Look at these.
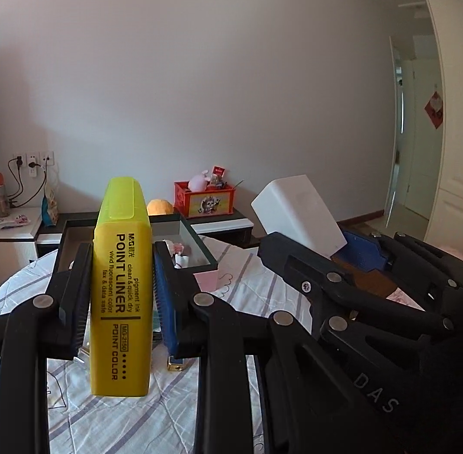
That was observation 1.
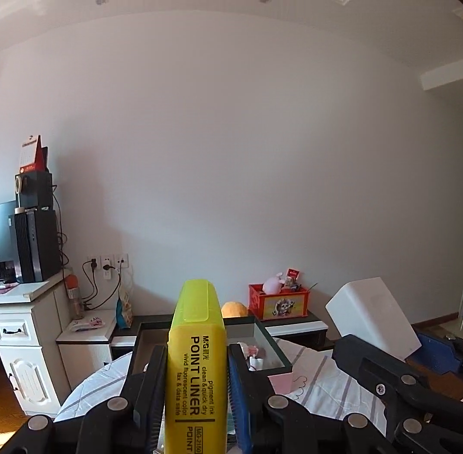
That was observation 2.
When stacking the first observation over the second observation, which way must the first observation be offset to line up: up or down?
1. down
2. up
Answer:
1. down
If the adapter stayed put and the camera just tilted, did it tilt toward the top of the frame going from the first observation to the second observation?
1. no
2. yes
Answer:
2. yes
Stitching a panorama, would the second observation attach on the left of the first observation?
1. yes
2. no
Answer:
1. yes
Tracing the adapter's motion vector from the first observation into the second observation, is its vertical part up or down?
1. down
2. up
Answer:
1. down
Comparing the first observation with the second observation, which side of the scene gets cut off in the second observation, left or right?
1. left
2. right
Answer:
2. right
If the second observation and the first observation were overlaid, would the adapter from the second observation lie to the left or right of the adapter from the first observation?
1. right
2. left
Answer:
1. right
